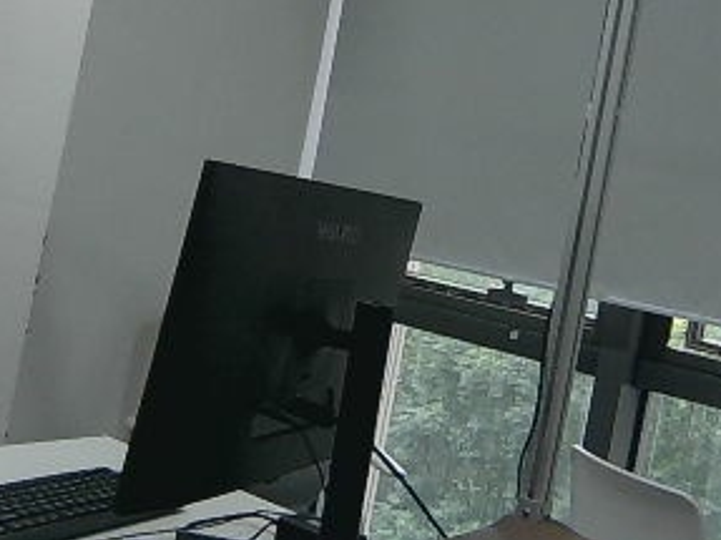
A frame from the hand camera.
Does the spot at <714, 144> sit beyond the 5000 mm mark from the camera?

No

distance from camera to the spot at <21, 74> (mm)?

About 2359 mm

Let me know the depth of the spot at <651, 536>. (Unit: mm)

About 2056 mm

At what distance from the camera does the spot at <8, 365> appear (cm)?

About 233.6 cm

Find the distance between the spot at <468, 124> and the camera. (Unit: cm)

About 288.8 cm

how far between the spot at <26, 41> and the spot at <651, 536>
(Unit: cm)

About 153.2 cm

